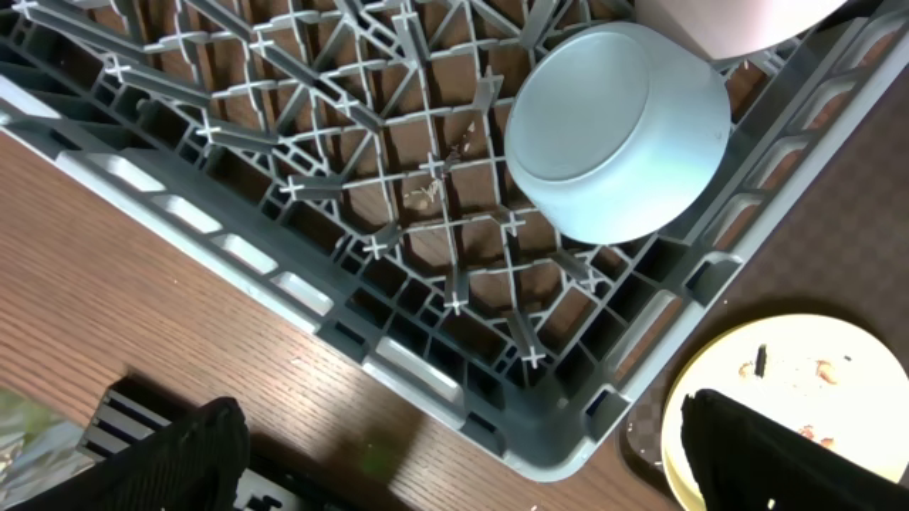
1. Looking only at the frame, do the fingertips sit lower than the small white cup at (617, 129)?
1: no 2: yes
2
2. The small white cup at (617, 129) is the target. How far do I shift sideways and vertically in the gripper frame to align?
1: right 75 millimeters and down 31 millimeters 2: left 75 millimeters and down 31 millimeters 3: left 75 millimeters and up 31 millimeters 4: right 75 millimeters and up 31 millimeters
4
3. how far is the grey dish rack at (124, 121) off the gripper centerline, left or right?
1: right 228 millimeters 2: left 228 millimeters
2
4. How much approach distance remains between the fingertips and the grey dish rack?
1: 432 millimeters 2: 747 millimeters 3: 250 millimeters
3
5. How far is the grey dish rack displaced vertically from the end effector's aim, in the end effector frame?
Up 18 millimeters.
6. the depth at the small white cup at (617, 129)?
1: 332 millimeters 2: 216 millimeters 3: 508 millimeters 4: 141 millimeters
2
